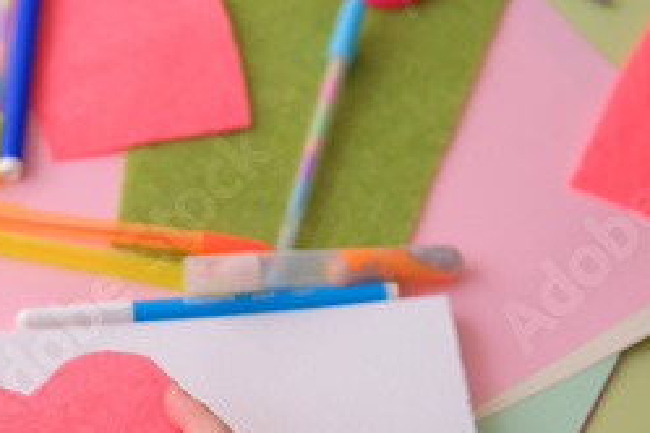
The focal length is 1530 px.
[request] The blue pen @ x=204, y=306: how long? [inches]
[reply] 5.4 inches
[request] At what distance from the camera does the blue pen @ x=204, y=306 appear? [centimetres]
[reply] 55.3 centimetres
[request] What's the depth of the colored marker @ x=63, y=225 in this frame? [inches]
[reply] 22.5 inches
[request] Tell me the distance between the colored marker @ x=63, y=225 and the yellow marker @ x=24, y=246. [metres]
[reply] 0.017 metres
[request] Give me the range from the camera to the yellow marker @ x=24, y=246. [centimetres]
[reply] 56.7 centimetres
